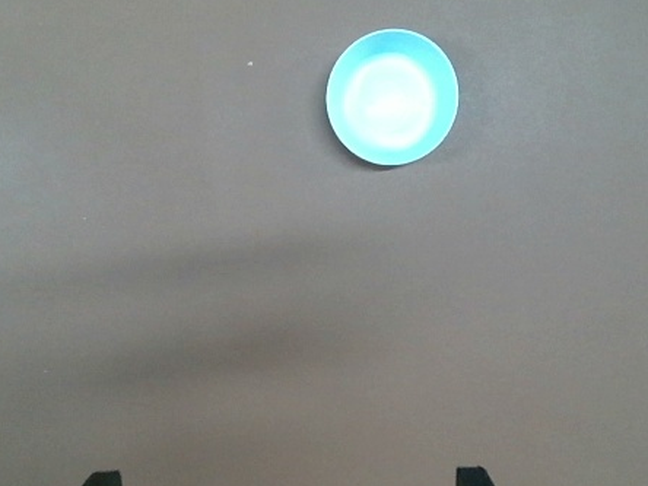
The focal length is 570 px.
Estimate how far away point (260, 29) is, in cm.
54.7
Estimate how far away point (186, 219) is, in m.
0.58
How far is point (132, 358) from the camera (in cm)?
60.6
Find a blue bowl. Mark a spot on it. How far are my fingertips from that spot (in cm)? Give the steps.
Where the fingertips would meet: pixel (290, 477), depth ≈ 16.4 cm
Blue bowl: pixel (393, 81), depth ≈ 54.9 cm
Forward = object depth - fingertip depth = 54.9 - 16.4 = 38.5 cm
Right of the fingertips ≈ 7.5 cm
Down from the fingertips ≈ -24.6 cm
Straight-line distance = sqrt(forward^2 + right^2 + down^2) = sqrt(38.5^2 + 7.5^2 + (-24.6)^2) = 46.3 cm
